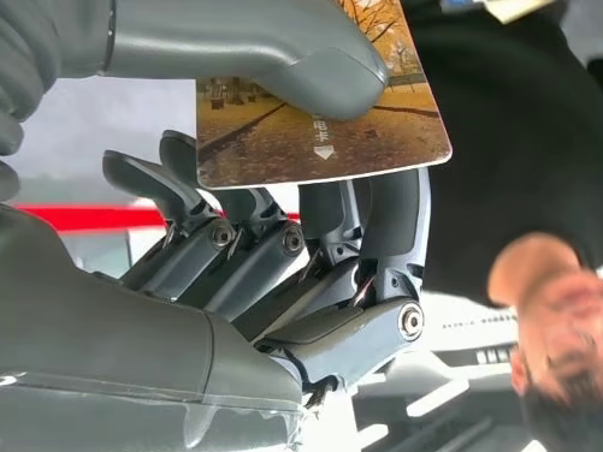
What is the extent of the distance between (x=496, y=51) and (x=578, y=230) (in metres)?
0.271

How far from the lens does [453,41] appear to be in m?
0.707

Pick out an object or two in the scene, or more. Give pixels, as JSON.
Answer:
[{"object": "card", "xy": [394, 137]}]

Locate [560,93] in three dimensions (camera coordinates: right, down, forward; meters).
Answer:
(0.359, -0.185, 0.674)

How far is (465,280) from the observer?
690 millimetres

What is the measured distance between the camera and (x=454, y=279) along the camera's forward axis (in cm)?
69.8

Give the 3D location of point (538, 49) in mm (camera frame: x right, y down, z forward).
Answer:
(334, -249, 686)

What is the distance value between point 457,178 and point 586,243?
0.633 feet

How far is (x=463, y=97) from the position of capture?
0.693 metres

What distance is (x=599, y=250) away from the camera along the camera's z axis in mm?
656

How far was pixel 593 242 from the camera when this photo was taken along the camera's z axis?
651 mm

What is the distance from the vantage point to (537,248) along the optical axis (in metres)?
0.630

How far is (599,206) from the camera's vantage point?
0.652 meters

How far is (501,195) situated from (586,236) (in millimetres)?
129
